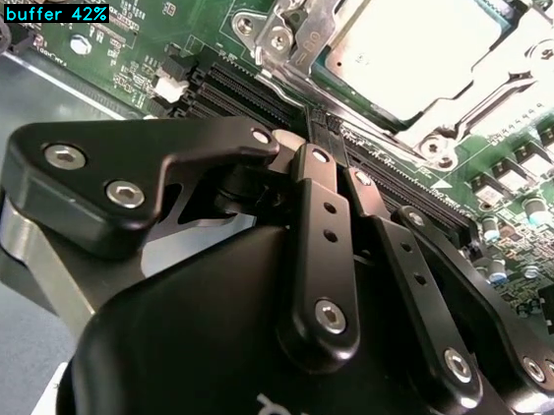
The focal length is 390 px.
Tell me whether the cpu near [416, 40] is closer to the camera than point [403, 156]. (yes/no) yes
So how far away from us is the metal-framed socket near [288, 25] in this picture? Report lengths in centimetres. Estimated at 12.7 centimetres.
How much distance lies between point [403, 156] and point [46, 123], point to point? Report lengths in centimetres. The distance is about 12.9 centimetres.
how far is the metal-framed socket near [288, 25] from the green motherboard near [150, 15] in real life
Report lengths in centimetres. That's roughly 5.3 centimetres.
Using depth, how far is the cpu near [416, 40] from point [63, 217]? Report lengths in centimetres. Just about 11.1 centimetres.
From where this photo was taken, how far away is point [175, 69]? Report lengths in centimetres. It's roughly 13.4 centimetres from the lens.
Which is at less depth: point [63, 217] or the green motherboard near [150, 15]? Looks like point [63, 217].
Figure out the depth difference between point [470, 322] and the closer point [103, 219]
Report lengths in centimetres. I'd say 3.4 centimetres.
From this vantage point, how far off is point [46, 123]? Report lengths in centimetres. It's 7.9 centimetres away.
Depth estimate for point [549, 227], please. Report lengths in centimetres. That's 17.3 centimetres.
